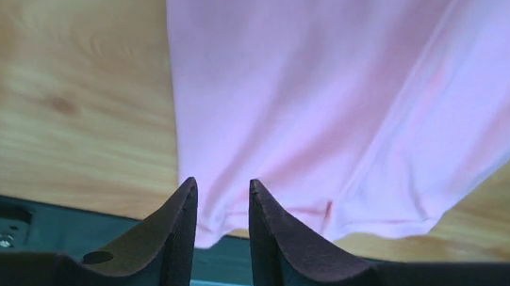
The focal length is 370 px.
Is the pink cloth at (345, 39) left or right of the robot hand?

Right.

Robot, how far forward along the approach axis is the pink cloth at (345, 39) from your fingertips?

About 5.5 cm.

